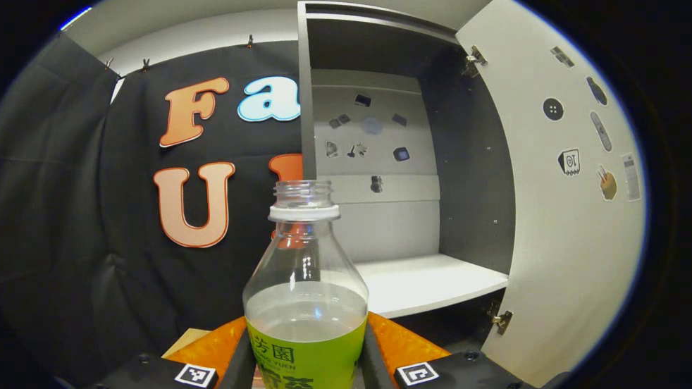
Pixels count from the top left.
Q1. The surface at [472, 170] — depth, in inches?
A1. 17.8 inches

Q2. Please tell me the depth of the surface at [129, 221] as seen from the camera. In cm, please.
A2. 52.1 centimeters

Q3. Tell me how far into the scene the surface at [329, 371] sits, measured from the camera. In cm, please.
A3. 7.8 centimeters

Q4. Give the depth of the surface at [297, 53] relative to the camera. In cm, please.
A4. 76.3 centimeters

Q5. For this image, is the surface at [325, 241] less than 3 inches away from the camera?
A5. Nope

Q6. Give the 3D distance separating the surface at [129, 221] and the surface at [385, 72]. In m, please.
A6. 1.049 meters

